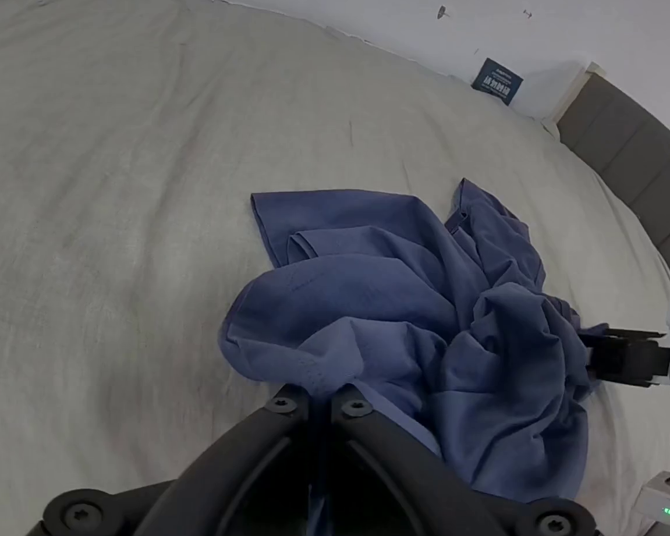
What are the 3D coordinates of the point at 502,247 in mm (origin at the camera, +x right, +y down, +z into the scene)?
(174, -19, 318)

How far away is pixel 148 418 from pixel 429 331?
0.563ft

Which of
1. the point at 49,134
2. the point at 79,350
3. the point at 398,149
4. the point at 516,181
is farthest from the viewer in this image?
the point at 516,181

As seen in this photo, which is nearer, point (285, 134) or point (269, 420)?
point (269, 420)

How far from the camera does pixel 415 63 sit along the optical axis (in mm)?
856

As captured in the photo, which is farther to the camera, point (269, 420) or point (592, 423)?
point (592, 423)

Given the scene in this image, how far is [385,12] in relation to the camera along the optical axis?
2.588 feet

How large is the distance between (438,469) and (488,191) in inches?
16.63

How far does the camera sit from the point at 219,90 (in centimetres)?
32.1

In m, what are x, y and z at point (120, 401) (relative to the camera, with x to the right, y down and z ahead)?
(-0.108, 0.070, 0.137)

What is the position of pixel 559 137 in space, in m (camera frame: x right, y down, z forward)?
(0.800, -0.442, 0.940)

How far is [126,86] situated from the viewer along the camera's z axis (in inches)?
10.63

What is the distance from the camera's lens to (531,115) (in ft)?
3.44

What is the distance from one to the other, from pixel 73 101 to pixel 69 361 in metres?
0.26

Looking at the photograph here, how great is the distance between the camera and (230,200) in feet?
0.79

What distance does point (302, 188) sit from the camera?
10.86 inches

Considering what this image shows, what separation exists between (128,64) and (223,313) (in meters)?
0.34

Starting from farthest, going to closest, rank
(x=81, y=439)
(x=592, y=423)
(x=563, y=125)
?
(x=563, y=125)
(x=592, y=423)
(x=81, y=439)

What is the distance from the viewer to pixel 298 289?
19.4 centimetres

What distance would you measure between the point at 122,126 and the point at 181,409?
24.3 cm

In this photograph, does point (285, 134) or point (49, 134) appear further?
point (285, 134)

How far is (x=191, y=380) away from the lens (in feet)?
0.53

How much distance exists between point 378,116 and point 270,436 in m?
0.44
